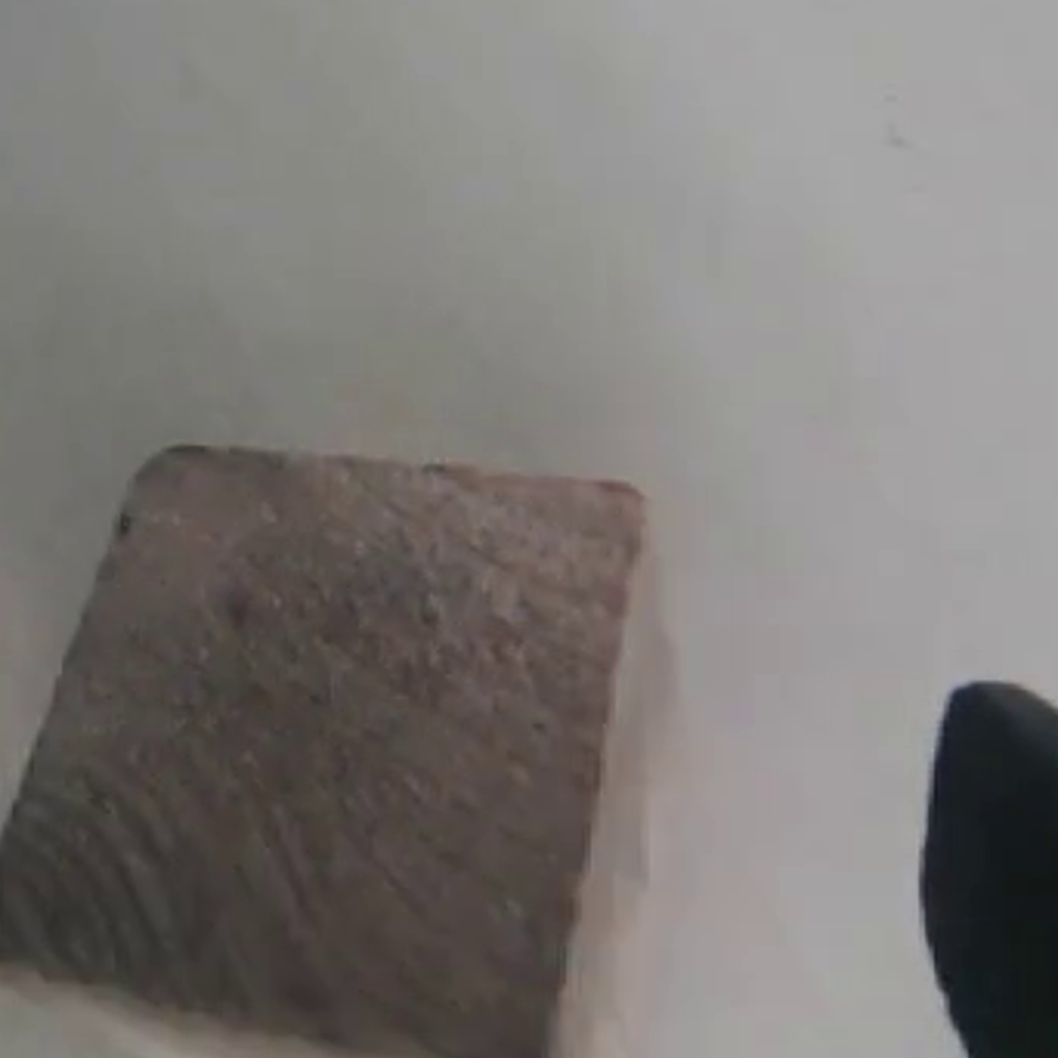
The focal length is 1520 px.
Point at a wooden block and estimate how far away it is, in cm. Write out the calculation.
Location: (304, 815)
Edges: (259, 1027), (368, 462)
Span in the image = √((368 − 259)² + (1027 − 462)²) = 575 px
Physical span ≈ 4.6 cm
Depth = focal length × physical span ÷ span in the image = 1520 × 4.6 ÷ 575 = 12.2 cm
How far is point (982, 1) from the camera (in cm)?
24.2
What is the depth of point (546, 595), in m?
0.12
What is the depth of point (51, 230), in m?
0.22
